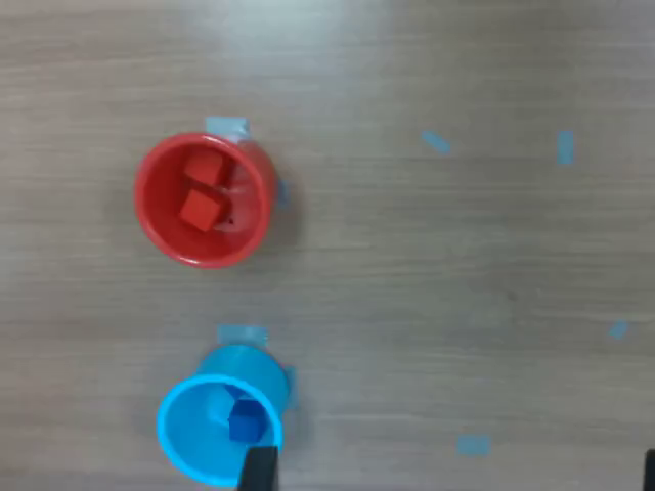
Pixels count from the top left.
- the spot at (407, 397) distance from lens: 54.1 cm.
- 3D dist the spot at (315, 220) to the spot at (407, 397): 17.5 cm.
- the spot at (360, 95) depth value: 46.5 cm.
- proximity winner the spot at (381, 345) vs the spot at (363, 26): The spot at (363, 26).
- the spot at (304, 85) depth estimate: 46.8 cm.
